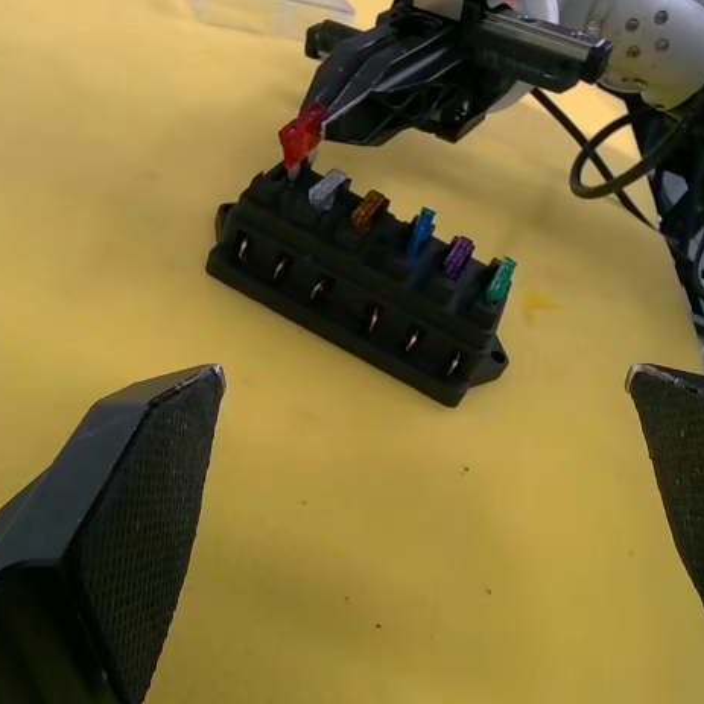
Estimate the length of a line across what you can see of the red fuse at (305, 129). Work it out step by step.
True size ~ 2.1 cm
Edges: (283, 157), (324, 106)
Size in pixels = sqrt((324 - 283)**2 + (157 - 106)**2) = 65 px
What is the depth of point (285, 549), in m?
0.147
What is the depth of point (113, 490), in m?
0.063
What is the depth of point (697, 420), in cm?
8.1
